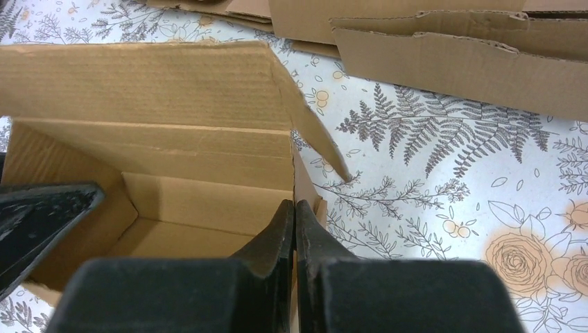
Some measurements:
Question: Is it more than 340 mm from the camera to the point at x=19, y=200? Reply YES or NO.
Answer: NO

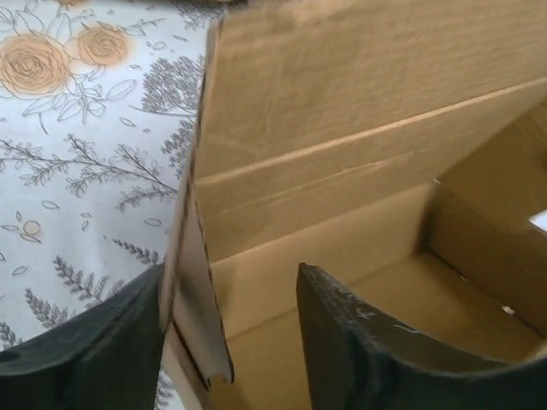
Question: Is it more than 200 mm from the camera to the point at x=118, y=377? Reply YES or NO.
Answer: NO

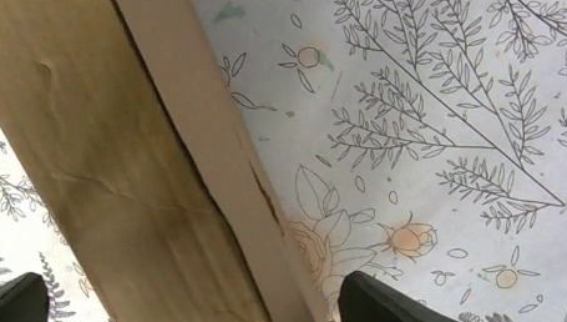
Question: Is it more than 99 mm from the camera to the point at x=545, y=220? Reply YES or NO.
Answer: YES

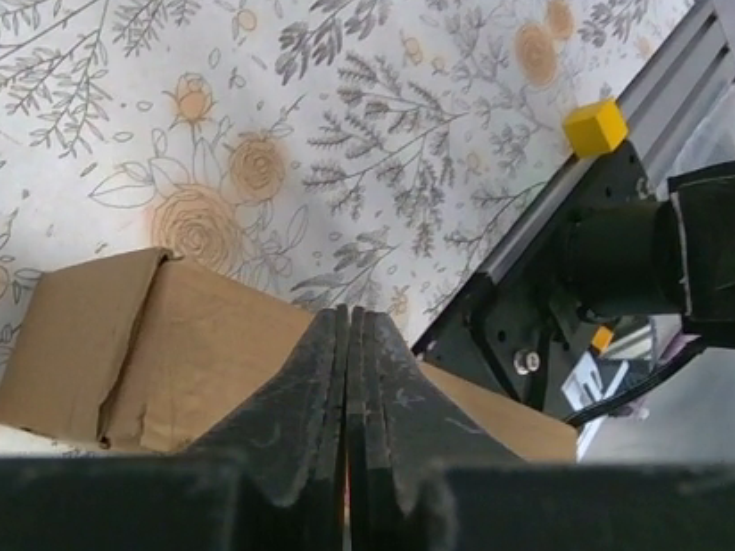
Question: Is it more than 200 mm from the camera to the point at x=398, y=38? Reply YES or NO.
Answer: YES

